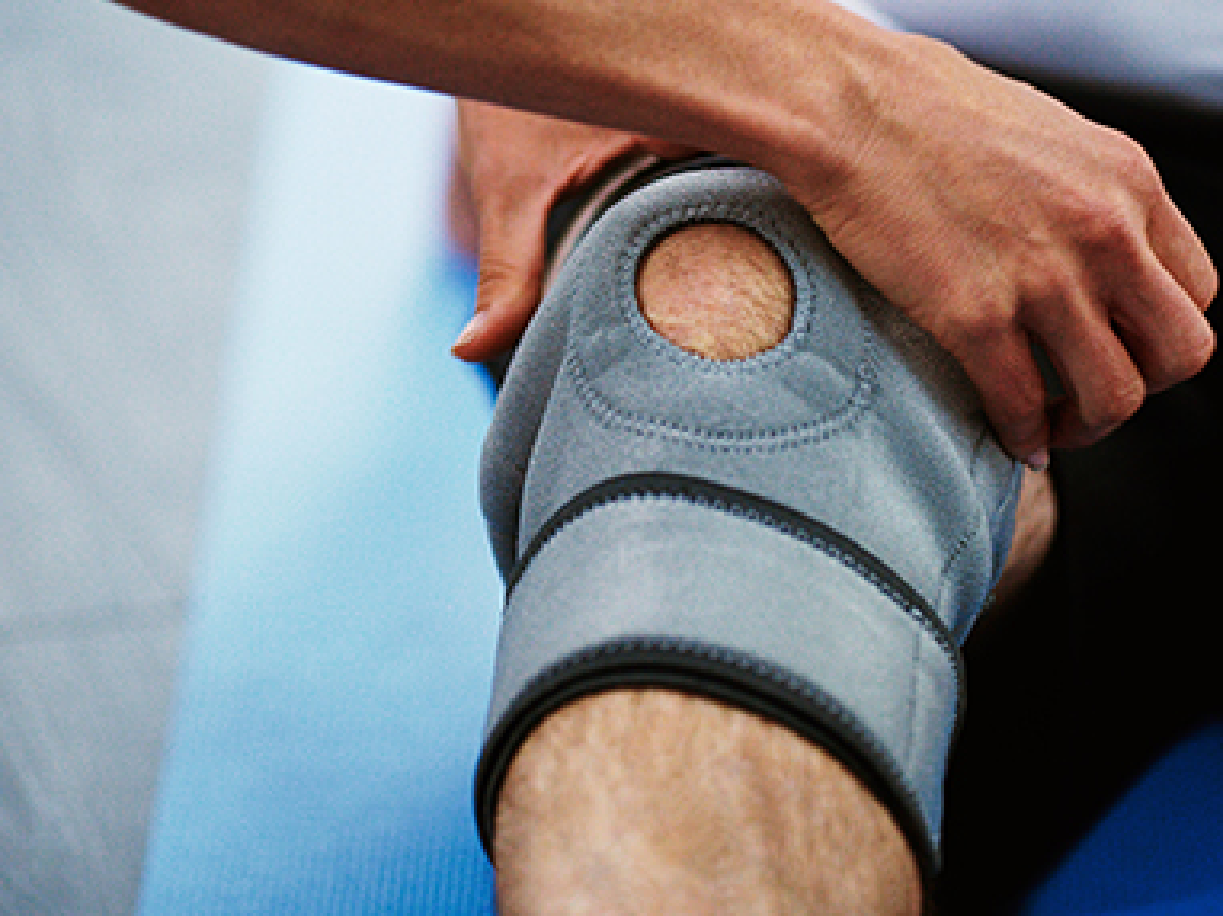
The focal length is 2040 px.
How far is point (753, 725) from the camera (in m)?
0.58
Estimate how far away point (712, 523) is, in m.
0.61
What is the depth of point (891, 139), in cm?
63.8
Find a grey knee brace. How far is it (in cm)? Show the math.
Position in the image: (741, 507)
Edge pixels: (561, 277), (946, 763)
Size in pixels = sqrt((946 - 561)**2 + (763 - 277)**2) = 620 px
Physical size ~ 19.0 cm
Depth = focal length * physical size / size in pixels = 2040 * 19.0 / 620 = 62.5 cm
